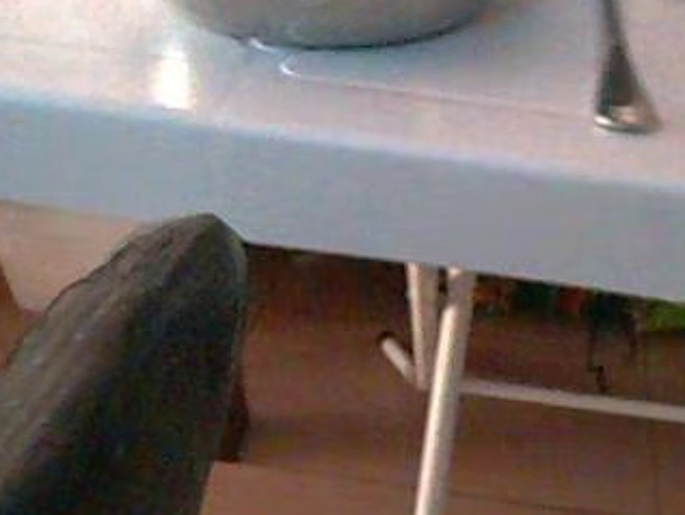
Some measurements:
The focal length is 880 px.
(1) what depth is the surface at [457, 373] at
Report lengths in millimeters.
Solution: Estimated at 802 mm.
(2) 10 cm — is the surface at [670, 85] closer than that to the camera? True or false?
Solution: false
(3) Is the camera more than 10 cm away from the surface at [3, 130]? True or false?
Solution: true
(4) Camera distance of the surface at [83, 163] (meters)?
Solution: The depth is 0.272 m.
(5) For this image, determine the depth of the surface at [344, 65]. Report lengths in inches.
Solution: About 11.3 in from the camera.
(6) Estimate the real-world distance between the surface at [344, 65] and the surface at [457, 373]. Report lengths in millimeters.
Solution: Straight line: 551 mm.
